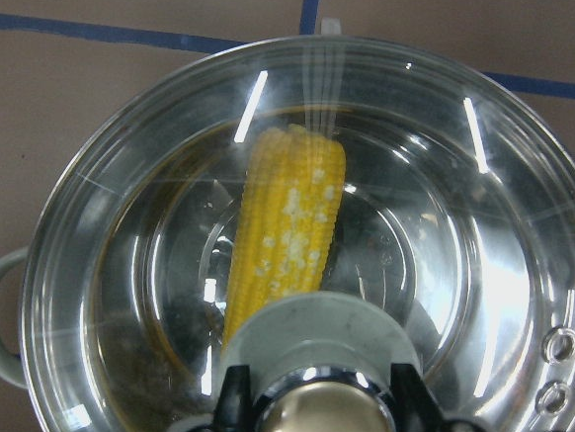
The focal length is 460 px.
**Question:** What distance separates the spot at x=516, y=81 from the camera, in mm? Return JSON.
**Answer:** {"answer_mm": 308}

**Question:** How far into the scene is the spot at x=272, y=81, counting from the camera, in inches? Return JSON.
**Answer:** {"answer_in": 8.0}

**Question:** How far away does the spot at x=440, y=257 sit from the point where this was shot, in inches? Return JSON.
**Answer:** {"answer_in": 10.9}

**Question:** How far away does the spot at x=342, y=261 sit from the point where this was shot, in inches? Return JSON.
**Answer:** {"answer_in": 11.6}

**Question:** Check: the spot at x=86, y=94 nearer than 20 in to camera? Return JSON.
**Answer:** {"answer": true}

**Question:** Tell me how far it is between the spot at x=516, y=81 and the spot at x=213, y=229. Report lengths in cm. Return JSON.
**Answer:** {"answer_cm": 22.3}

